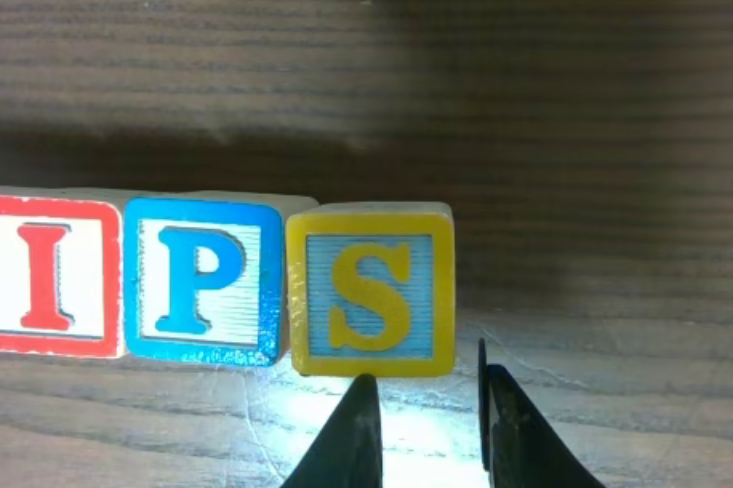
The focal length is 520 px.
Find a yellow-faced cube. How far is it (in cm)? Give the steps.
Pixel: (372, 248)
Opposite edges: (288, 289), (453, 289)
Size in pixels = 453 - 288 = 165 px
Physical size ≈ 2.9 cm
Distance = focal length · physical size / size in pixels = 520 · 2.9 / 165 = 9.1 cm
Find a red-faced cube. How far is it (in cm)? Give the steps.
Pixel: (45, 240)
Opposite edges: (44, 199), (44, 352)
Size in pixels = 352 - 199 = 153 px
Physical size ≈ 2.9 cm
Distance = focal length · physical size / size in pixels = 520 · 2.9 / 153 = 9.9 cm
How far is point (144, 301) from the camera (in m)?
0.10
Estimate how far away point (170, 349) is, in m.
0.10
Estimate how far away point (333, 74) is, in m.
0.12
